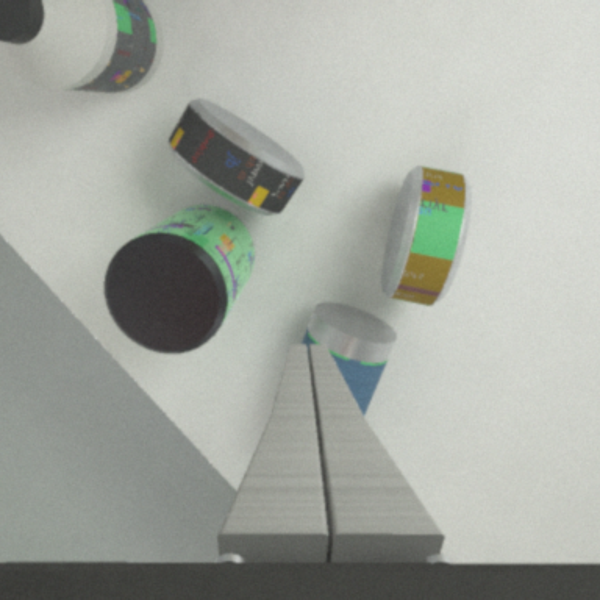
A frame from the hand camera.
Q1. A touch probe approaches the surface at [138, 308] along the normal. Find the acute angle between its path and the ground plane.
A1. 90°.

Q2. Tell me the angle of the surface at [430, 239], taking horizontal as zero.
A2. 9°.

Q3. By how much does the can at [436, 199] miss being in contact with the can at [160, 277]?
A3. 9.1 centimeters.

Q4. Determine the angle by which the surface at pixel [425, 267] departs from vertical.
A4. 76°.

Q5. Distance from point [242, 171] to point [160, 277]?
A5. 7.7 centimeters.

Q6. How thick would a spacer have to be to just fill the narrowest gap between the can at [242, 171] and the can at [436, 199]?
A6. 6.4 centimeters.

